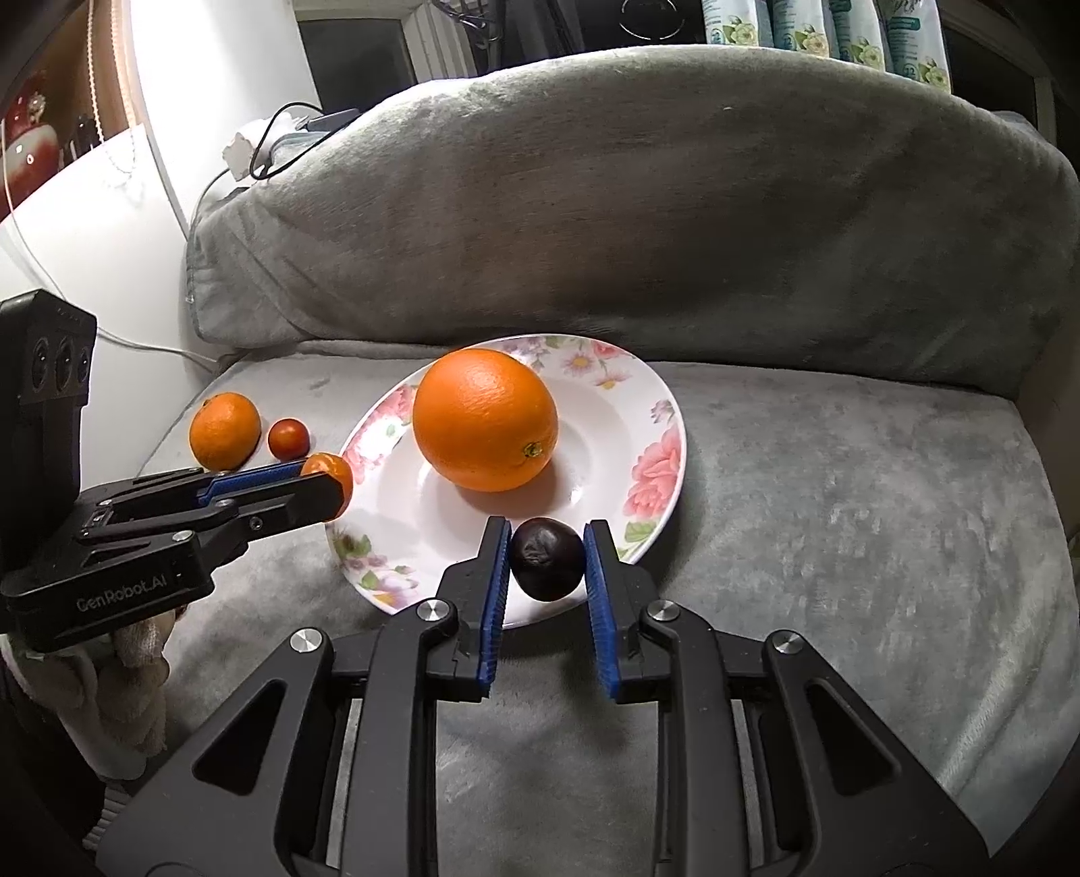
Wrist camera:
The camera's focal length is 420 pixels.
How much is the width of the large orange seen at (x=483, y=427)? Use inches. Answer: Looks like 2.6 in.
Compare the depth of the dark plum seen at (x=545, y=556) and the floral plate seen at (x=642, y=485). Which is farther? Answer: The floral plate is further.
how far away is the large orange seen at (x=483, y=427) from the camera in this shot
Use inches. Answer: The depth is 6.5 in.
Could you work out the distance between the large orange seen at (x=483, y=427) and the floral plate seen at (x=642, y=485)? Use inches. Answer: My estimate is 2.7 in.
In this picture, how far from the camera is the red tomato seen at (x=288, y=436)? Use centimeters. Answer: Roughly 25.6 cm.
